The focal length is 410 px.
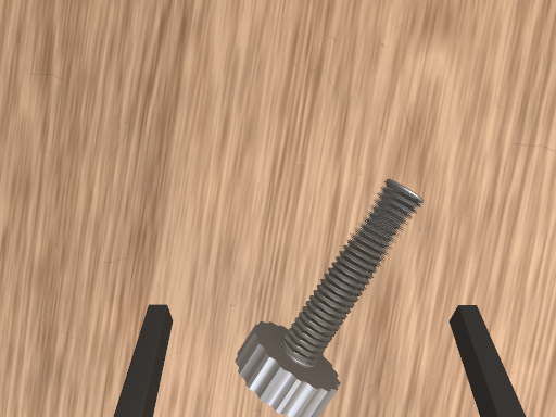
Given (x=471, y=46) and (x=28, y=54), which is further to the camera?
(x=28, y=54)

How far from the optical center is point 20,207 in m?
0.23

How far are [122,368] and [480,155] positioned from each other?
224mm

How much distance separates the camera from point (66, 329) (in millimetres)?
233

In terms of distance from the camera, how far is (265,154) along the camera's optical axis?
0.21 metres

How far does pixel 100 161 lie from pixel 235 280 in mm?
100

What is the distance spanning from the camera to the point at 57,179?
0.23 metres

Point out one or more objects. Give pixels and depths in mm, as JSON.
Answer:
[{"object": "bolt", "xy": [295, 356], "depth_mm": 184}]

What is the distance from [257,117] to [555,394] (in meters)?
0.20

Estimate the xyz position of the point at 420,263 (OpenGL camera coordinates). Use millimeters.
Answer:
(73, -28, -207)

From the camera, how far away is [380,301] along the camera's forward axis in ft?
0.69

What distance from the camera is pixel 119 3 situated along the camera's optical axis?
0.22 m

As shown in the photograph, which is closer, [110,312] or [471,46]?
[471,46]

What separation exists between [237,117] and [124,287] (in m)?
0.11

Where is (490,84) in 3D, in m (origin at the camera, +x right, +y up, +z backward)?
(0.104, 0.061, -0.200)

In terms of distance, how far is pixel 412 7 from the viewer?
203mm

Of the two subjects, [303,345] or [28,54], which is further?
[28,54]

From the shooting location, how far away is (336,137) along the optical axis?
210 millimetres
